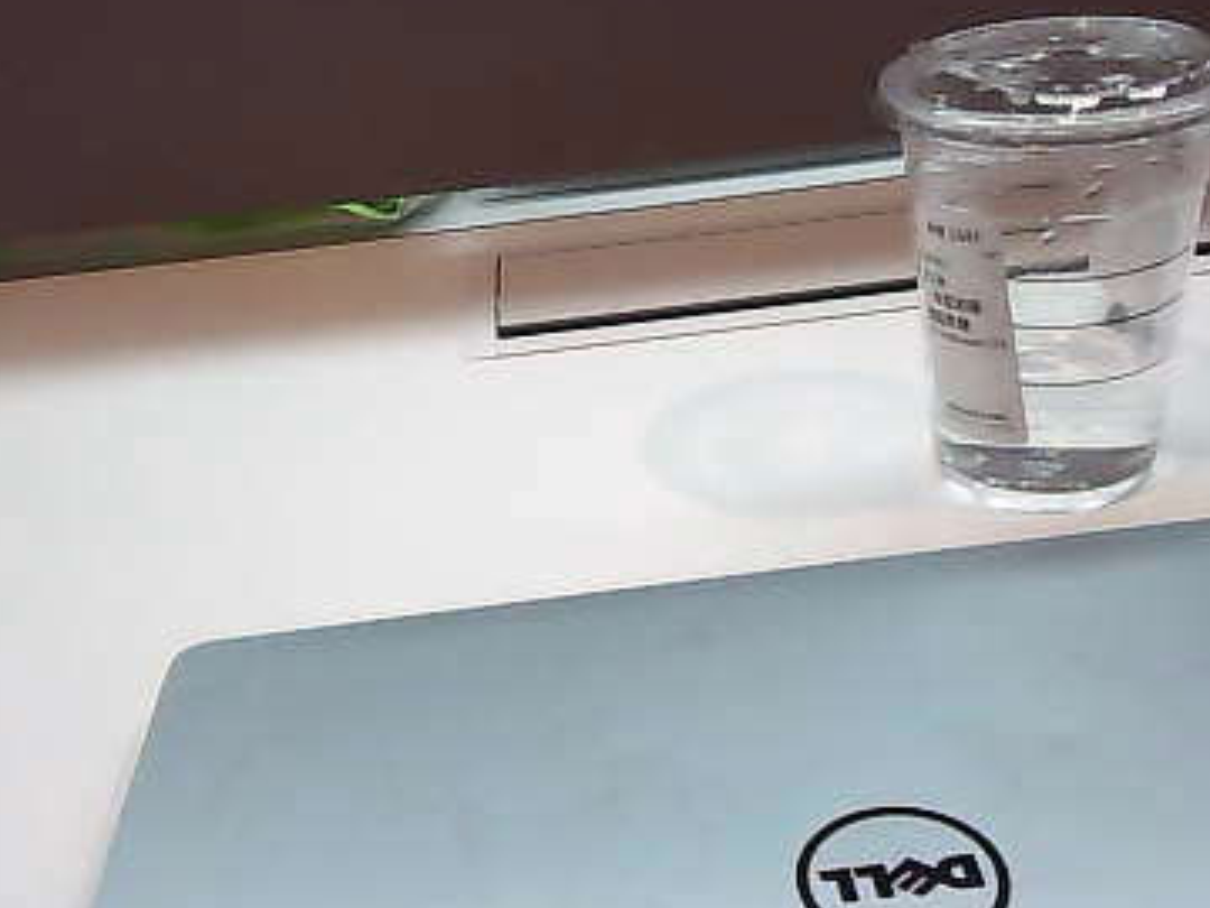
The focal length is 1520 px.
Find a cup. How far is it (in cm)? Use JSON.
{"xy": [1063, 263], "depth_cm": 39.6}
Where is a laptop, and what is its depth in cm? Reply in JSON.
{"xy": [999, 768], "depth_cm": 31.5}
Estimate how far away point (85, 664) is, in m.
0.427
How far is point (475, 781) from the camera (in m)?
0.327
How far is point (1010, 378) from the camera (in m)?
0.419
